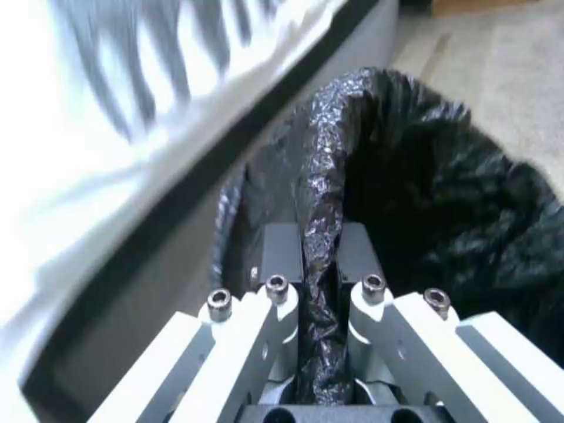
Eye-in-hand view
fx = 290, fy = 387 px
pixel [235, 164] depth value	0.561 m
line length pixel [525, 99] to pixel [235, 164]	0.785 m
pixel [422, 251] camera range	0.206 m
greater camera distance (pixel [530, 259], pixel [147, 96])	pixel [147, 96]
